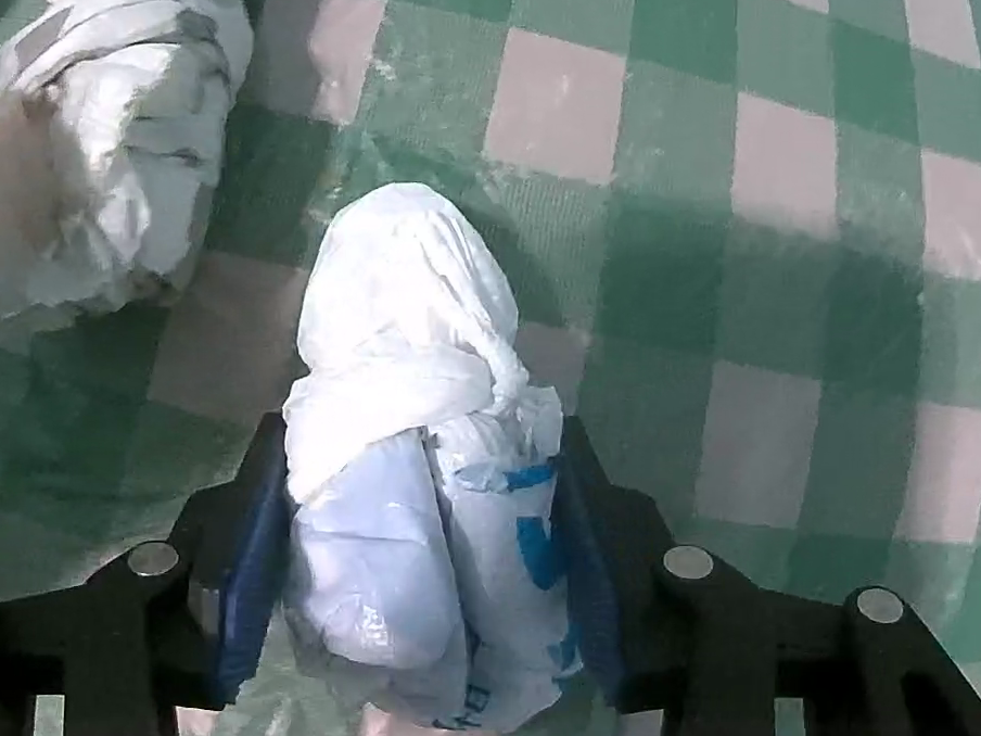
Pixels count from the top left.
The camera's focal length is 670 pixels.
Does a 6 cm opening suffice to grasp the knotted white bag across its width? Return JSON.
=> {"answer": true}
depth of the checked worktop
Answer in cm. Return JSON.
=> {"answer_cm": 15.2}
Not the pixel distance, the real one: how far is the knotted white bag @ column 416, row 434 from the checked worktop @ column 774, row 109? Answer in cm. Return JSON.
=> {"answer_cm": 12.7}
